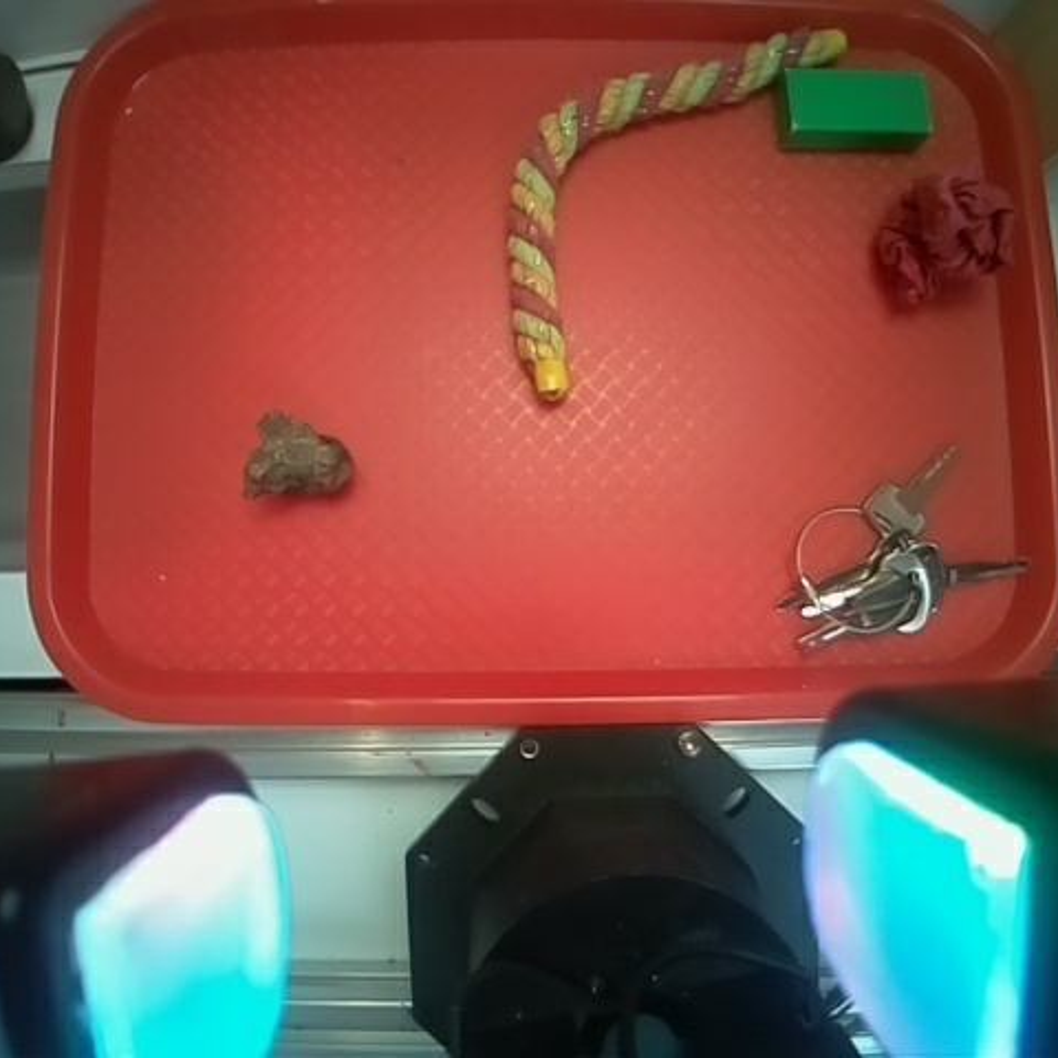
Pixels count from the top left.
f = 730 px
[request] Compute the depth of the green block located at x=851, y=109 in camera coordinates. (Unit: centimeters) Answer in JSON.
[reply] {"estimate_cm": 28.9}
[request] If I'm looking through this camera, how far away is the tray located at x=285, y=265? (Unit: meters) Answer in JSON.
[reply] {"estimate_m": 0.290}
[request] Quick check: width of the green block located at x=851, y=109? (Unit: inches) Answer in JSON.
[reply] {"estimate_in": 1.3}
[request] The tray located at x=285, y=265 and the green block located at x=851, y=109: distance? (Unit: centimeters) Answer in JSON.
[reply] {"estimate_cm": 24.1}
